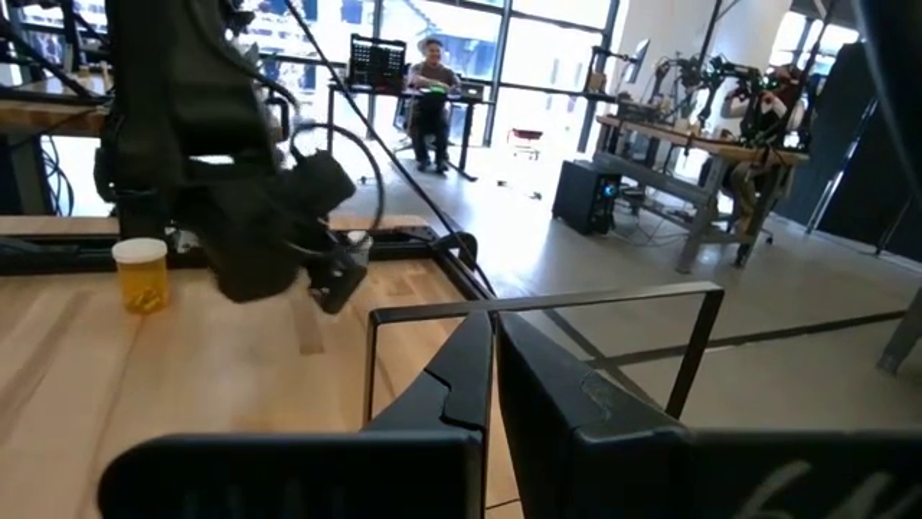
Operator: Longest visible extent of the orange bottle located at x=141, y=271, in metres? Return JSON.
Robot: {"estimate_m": 0.077}
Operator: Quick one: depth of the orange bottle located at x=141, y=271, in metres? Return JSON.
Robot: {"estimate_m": 0.462}
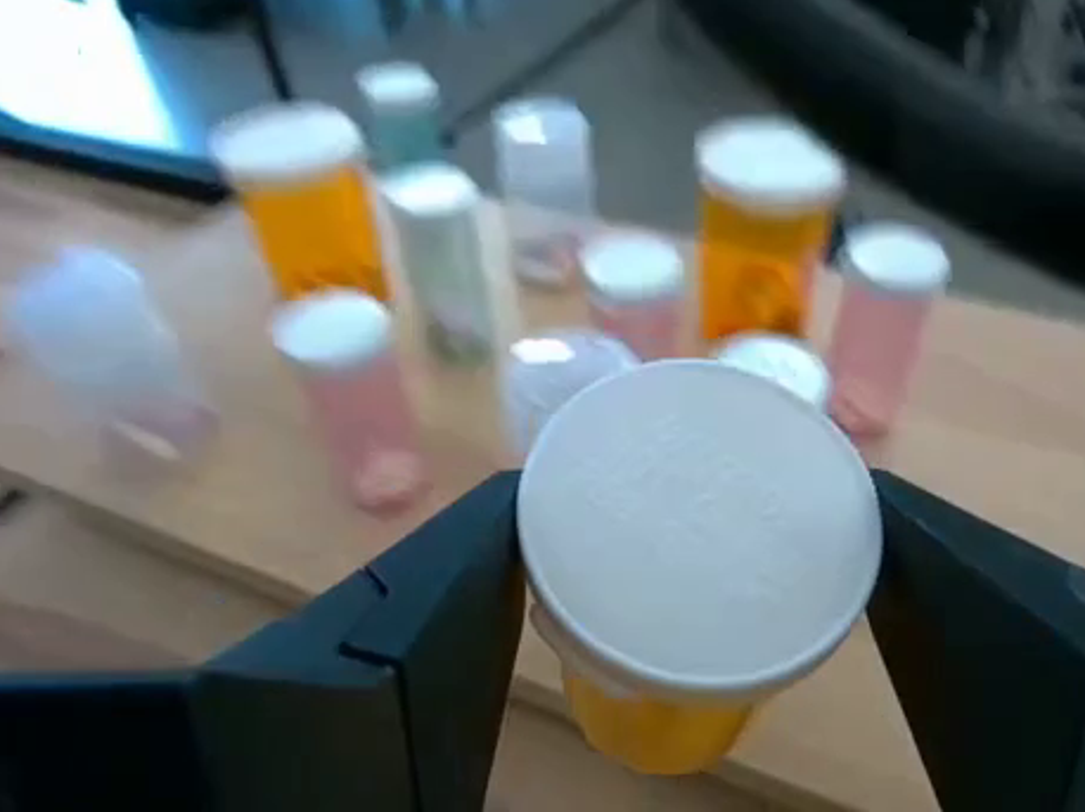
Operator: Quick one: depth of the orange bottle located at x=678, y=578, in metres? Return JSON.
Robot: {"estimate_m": 0.086}
